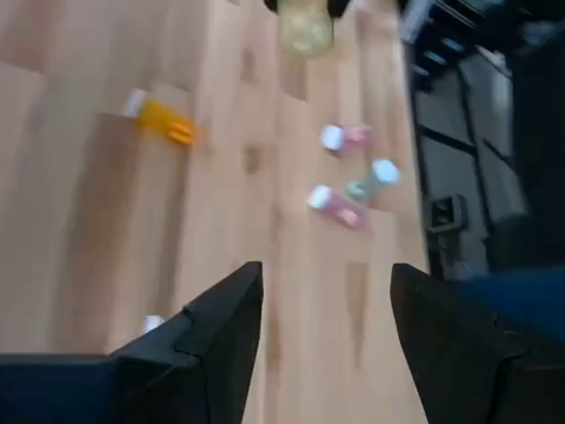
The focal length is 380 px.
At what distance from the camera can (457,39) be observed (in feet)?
2.42

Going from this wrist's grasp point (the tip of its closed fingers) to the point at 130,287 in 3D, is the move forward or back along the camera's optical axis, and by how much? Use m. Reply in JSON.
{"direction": "forward", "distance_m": 0.200}

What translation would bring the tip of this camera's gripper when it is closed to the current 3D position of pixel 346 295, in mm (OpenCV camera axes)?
(55, 70, 301)

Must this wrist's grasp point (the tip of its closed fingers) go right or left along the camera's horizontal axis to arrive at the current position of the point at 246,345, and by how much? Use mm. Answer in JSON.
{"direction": "left", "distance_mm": 23}

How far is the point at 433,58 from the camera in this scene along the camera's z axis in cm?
78.1

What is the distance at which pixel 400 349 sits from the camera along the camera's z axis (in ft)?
1.39

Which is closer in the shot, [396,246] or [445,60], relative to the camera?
[396,246]

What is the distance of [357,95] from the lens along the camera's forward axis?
0.52 meters

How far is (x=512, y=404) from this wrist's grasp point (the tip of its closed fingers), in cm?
5.7

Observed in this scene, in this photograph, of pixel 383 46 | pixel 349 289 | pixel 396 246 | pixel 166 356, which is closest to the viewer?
pixel 166 356

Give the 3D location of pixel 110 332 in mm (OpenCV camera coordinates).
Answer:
(-131, 92, 293)

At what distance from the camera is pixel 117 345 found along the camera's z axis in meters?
0.29

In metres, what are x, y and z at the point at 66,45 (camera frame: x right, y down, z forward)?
(-0.191, -0.148, 0.344)

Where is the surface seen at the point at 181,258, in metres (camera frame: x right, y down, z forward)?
(-0.087, 0.041, 0.336)

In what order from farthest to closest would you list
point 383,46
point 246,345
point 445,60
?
1. point 445,60
2. point 383,46
3. point 246,345

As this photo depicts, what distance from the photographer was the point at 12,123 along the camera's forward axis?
30.4 centimetres

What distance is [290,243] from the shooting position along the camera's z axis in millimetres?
395

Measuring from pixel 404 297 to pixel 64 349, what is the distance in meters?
0.27

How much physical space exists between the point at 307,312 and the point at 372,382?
10.5 centimetres

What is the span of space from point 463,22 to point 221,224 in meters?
0.65

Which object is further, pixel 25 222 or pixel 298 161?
pixel 298 161

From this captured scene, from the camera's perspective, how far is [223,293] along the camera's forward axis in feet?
0.27

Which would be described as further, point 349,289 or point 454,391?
point 349,289

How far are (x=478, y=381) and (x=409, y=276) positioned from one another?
0.106 ft

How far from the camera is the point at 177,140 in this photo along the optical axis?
366 mm

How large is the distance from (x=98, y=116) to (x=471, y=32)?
2.323ft

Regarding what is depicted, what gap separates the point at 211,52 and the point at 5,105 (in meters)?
0.20
